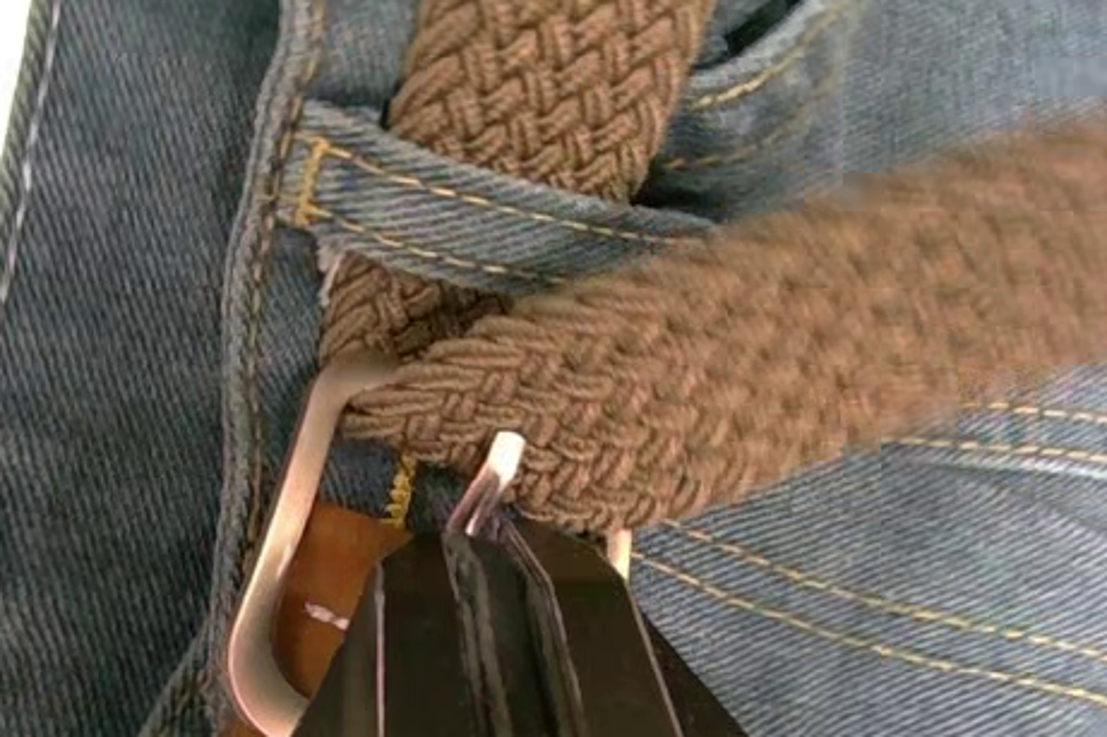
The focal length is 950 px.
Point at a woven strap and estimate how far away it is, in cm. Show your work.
Pixel: (668, 385)
Opposite edges: (753, 223), (833, 454)
Span in pixels = √((833 - 753)² + (454 - 223)²) = 244 px
Real span ≈ 2.5 cm
Distance = focal length × real span / span in pixels = 950 × 2.5 / 244 = 9.7 cm
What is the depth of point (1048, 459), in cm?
12.7
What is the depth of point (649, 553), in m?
0.115
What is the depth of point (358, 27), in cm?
9.6
